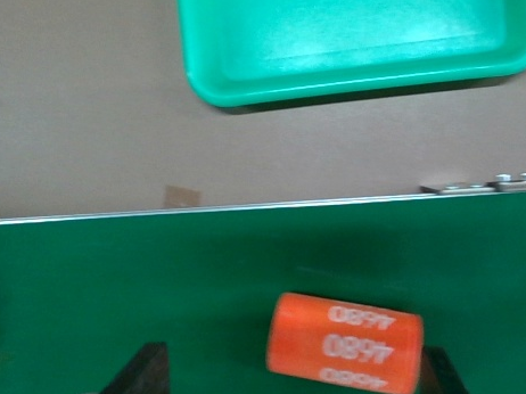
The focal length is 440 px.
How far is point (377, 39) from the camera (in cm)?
32.6
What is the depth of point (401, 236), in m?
0.268
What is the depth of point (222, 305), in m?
0.281
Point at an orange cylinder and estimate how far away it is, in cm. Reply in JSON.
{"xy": [338, 343], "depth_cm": 23.6}
